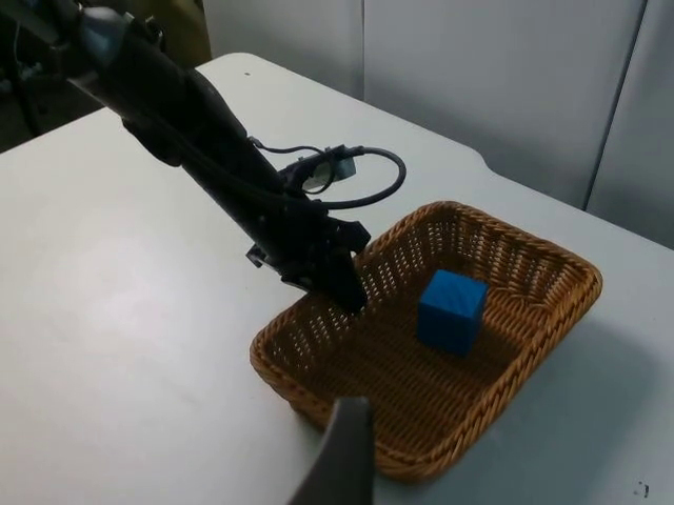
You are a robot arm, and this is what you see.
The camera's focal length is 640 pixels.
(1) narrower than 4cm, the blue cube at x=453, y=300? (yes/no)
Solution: No.
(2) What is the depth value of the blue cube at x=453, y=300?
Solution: Close to 57.8cm.
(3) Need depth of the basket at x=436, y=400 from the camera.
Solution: Looks like 56.6cm.
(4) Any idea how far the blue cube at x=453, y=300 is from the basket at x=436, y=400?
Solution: It comes to 9.0cm.
